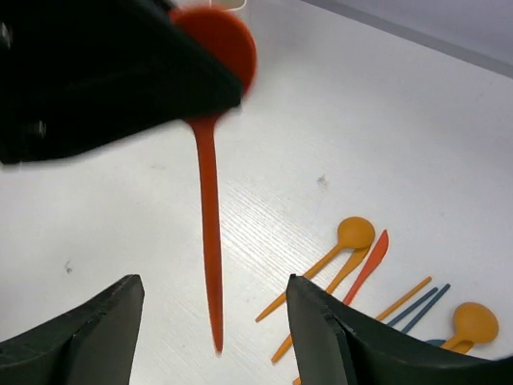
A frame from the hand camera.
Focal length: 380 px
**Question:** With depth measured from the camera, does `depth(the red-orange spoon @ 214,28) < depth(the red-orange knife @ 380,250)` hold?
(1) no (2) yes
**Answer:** 2

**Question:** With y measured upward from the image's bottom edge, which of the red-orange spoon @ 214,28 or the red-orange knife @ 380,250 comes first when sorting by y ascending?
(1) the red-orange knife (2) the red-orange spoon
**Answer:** 1

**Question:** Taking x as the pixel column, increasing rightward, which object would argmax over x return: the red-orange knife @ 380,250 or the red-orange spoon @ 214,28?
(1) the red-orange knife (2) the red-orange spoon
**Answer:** 1

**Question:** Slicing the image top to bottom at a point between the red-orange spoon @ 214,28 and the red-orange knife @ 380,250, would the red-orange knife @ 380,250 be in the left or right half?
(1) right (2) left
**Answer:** 1

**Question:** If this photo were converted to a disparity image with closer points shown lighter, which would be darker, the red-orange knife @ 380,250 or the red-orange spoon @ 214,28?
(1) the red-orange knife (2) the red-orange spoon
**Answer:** 1

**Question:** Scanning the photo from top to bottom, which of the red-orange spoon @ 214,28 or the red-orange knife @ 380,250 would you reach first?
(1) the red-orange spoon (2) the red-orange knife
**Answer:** 1

